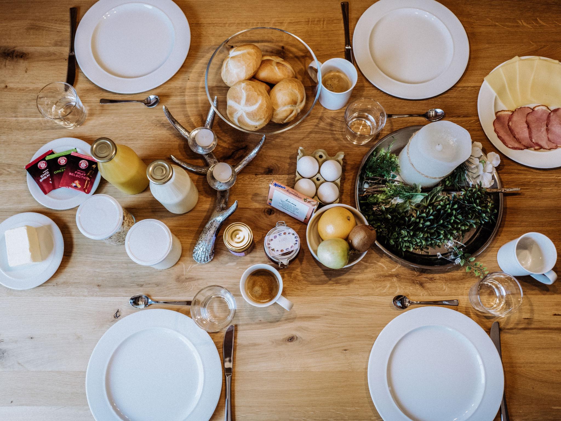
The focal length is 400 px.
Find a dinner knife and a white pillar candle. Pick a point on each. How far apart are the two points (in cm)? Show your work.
Dinner knife: at (71, 53), depth ≈ 93.3 cm
White pillar candle: at (434, 153), depth ≈ 73.4 cm
Gap across the image ≈ 82.1 cm
Depth gap = 93.3 - 73.4 = 19.9 cm
Total distance = √(gap across the image² + depth gap²) = √(82.1² + 19.9²) = 84.5 cm
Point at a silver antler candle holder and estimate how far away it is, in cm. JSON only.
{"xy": [214, 178], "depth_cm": 80.6}
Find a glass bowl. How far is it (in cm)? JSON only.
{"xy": [267, 48], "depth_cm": 89.0}
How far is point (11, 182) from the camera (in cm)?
88.1
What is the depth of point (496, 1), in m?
0.968
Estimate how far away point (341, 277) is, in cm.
83.7
